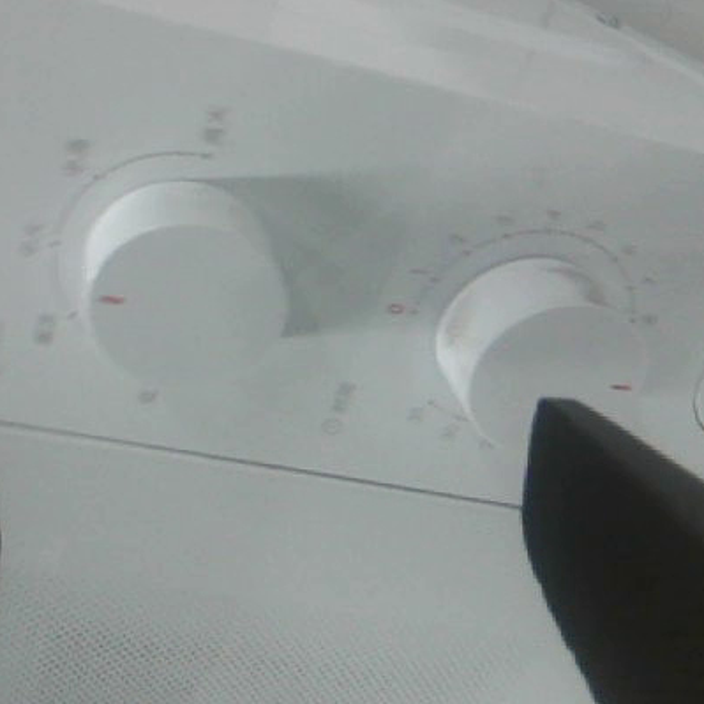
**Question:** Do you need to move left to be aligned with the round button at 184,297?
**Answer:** yes

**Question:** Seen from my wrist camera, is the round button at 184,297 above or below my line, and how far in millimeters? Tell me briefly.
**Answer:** Just 14 millimetres up.

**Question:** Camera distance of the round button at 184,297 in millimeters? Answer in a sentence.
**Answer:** Its depth is about 157 millimetres.

